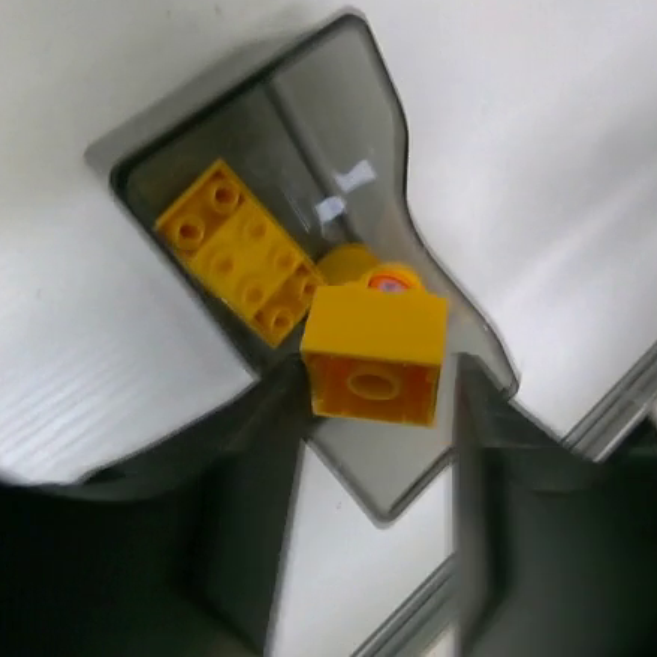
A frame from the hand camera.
In the left-right direction, the flat yellow brick at 237,249 is displaced from the claw by 0.05 metres to the left.
Depth-wise, along the approach, the flat yellow brick at 237,249 lies in front of the fingers by 0.06 metres.
In the gripper's forward direction, the gap from the tips to the grey tray at 376,89 measures 0.14 metres.
